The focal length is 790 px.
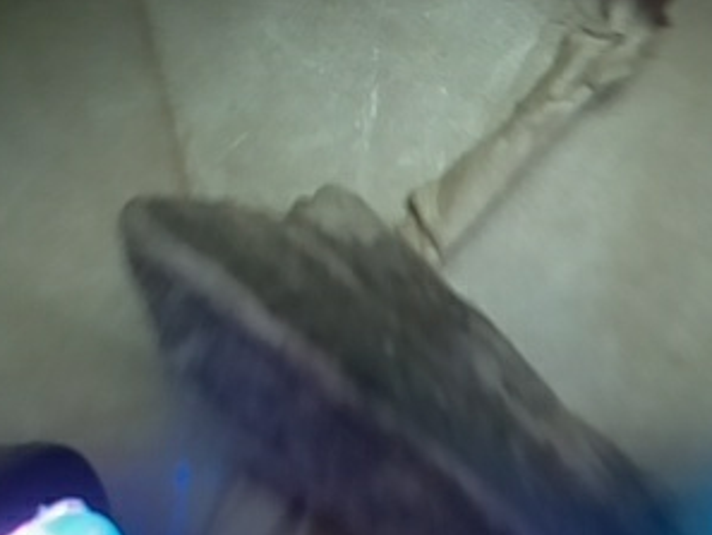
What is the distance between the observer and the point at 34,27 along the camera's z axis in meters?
0.084

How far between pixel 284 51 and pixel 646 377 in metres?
0.055

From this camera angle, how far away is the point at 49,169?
0.084 metres

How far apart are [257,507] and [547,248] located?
0.043 meters

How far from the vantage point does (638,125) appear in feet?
0.299

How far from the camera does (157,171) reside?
0.084 metres

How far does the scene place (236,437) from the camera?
3.32 inches

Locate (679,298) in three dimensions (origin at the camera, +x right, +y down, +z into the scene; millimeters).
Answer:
(38, 4, 92)

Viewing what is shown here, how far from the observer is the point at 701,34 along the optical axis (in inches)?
3.61

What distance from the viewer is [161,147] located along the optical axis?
0.085m

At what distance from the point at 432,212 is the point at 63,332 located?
0.134 feet

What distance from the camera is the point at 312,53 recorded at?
86mm

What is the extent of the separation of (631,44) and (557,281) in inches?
1.11

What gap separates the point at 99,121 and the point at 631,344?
0.064 metres

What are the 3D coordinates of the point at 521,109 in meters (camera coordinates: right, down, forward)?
(0.018, -0.018, 0.087)

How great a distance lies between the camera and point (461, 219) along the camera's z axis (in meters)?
0.087

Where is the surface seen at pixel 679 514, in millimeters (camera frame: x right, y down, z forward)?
(37, 29, 91)

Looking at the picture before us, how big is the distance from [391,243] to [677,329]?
37 mm
